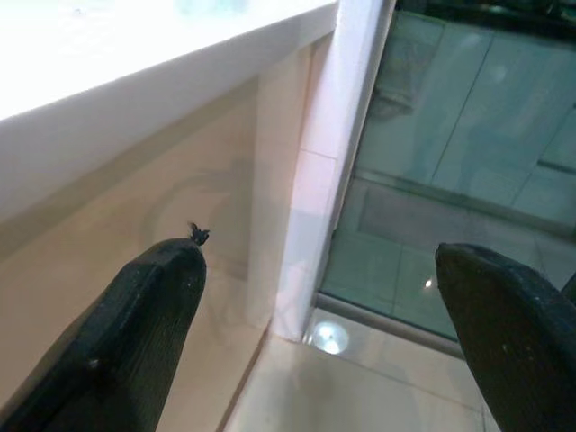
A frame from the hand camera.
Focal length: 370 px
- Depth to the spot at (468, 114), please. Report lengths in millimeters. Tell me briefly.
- Roughly 763 mm.
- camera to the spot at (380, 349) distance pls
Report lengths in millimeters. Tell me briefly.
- Depth: 945 mm.
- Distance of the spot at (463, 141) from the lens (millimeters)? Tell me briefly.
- I'd say 795 mm.
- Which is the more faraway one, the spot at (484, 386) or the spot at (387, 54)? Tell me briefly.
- I'd go with the spot at (387, 54).
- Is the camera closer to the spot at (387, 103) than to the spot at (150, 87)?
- No.
